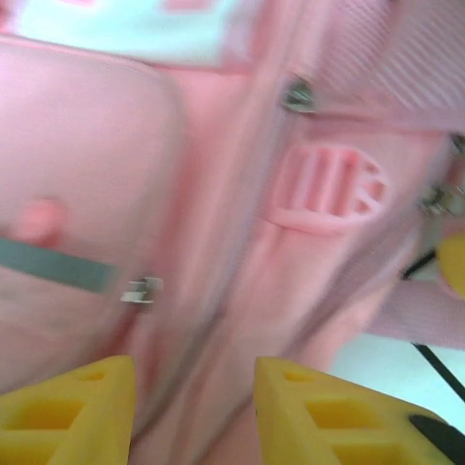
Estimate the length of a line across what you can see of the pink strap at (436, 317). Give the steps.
True size ~ 2.2 cm
Edge pixels: (432, 344), (442, 290)
Size in the image = sqrt((442 - 432)**2 + (344 - 290)**2) = 55 px
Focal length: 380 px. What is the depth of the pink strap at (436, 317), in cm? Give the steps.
Distance = focal length * true size / size in the image = 380 * 2.2 / 55 = 15.2 cm
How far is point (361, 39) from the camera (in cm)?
15.4
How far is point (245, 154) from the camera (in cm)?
14.2
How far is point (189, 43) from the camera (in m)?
0.16
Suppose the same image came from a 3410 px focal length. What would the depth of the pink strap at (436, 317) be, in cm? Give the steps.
Distance = focal length * true size / size in the image = 3410 * 2.2 / 55 = 136.4 cm
